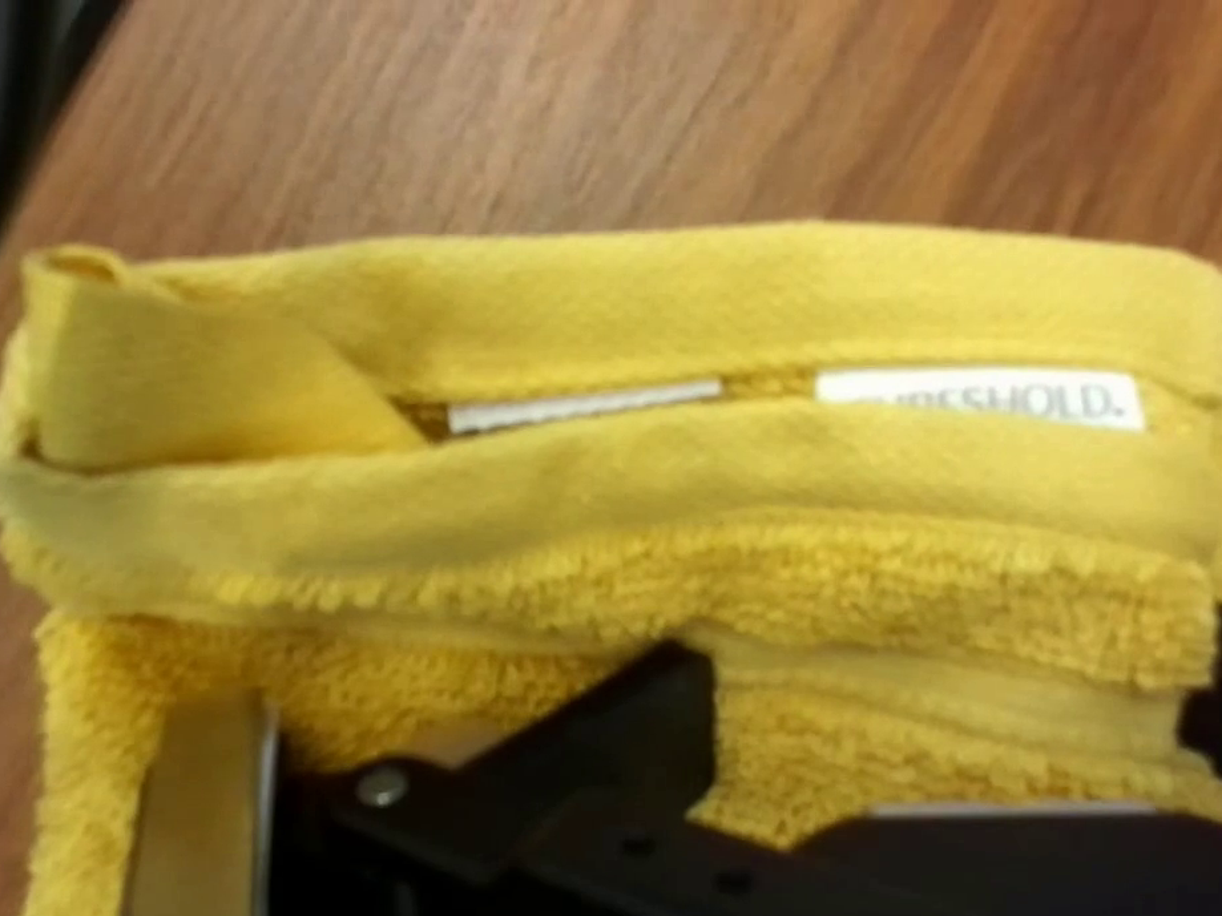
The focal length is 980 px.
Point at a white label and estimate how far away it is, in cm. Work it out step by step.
Location: (1081, 396)
Opposite edges: (821, 372), (1140, 403)
Span in pixels = √((1140 - 821)² + (403 - 372)²) = 321 px
Real span ≈ 4.2 cm
Depth = focal length × real span / span in pixels = 980 × 4.2 / 321 = 12.8 cm
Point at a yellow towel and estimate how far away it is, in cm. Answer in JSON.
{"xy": [946, 576], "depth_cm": 12.1}
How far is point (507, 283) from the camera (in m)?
0.119
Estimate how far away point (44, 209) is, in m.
0.137
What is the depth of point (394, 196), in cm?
14.1
